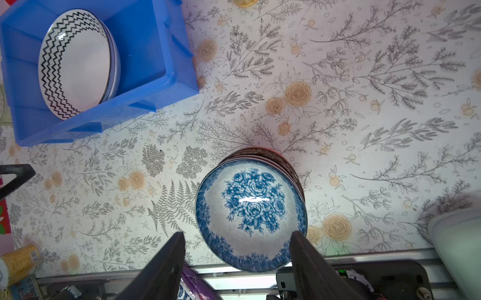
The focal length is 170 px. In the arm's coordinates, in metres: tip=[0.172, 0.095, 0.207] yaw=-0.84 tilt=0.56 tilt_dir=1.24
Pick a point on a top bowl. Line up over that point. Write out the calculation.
Top bowl: pixel (249, 201)
Going straight down, the gripper lands at: (264, 190)
Offset right in the picture ≈ -0.020 m
Offset up in the picture ≈ -0.015 m
Picture right, in the arm's axes = (cos(yaw), sin(yaw)) = (cos(-0.84), sin(-0.84)) = (0.667, -0.745)
Picture up, in the arm's axes = (-sin(yaw), cos(yaw)) = (0.745, 0.667)
Move = offset right × picture right + offset up × picture up = -0.020 × (0.667, -0.745) + (-0.015) × (0.745, 0.667) = (-0.025, 0.005) m
Goal = tip + move = (0.172, 0.095) + (-0.025, 0.005) = (0.147, 0.100) m
Distance to move = √((-0.025)² + 0.005²) = 0.025 m
Lined up before moving (within 0.02 m)? 0.025 ≥ 0.02, so no
